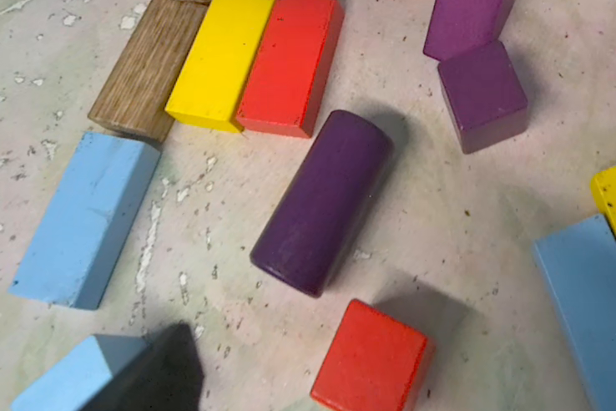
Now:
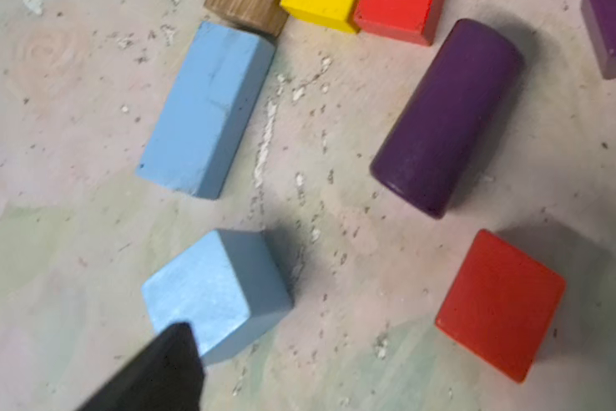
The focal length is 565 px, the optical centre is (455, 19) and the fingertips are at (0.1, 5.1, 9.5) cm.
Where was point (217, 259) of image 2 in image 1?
[95, 365]
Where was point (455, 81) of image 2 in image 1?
[329, 168]
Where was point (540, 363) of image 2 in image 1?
out of view
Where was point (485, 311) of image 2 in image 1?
[358, 379]
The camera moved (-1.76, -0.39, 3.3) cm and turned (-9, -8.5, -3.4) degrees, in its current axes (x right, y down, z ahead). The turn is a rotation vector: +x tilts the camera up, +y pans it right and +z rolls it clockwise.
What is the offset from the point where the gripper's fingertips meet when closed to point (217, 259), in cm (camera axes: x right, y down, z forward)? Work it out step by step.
Match in image 1: (95, 365)
Lens distortion: small, but non-square pixels can throw off triangulation
Depth by eye ≈ 18.1 cm
Right of the camera ≈ -7.7 cm
Down from the camera ≈ 7.2 cm
From the fingertips = (right, down, depth) - fingertips = (-7.7, 7.2, 18.1) - (0.1, 5.1, 9.5) = (-7.8, 2.1, 8.6) cm
Would closing now pinch that exact spot? no
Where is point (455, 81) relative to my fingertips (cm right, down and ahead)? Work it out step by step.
Match in image 1: (329, 168)
Lens distortion: small
Without the rotation = (329, 168) rotated by (9, 8.5, 3.4) degrees = (412, 69)
Shift in x = 412 - 455 = -43 px
Pixels from centre = 412 - 455 = -43 px
Depth = (focal length * move right - pixels from centre * move ahead) / shift = (565 * (-1.76) - (-43) * 3.3) / (-43) = (-994.4 - (-141.9)) / (-43) = -852.5 / (-43) = 19.8 cm
Right of the camera ≈ 0.0 cm
Down from the camera ≈ 2.0 cm
From the fingertips = (right, down, depth) - fingertips = (0.0, 2.0, 19.8) - (0.1, 5.1, 9.5) = (-0.1, -3.1, 10.3) cm
Would closing now pinch that exact spot? no
